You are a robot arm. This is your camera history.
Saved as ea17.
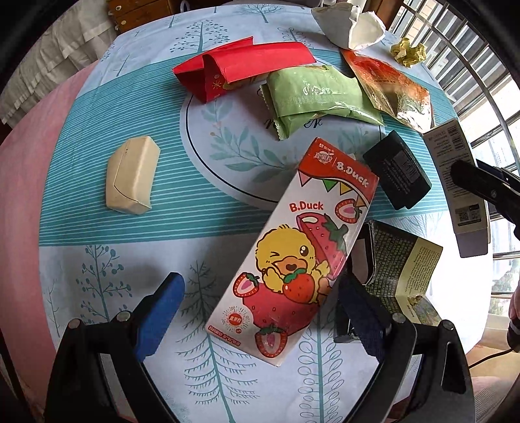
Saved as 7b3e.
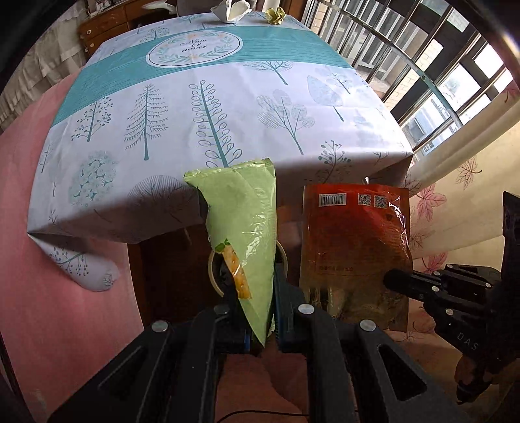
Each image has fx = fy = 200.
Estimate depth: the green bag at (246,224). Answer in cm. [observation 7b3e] 9.7 cm
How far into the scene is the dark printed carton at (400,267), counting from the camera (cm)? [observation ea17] 12.1 cm
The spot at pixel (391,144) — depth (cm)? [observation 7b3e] 25.9 cm
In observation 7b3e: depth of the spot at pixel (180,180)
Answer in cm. 19.8 cm
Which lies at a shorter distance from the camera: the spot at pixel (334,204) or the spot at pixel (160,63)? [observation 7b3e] The spot at pixel (334,204)
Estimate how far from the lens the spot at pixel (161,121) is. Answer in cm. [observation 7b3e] 21.4 cm
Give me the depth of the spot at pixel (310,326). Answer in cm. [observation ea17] 13.4 cm
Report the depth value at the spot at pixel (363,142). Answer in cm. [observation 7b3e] 24.7 cm
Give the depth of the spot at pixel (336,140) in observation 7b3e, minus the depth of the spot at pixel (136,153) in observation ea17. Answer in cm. 11.3 cm
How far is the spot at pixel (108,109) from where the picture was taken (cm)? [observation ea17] 16.3 cm
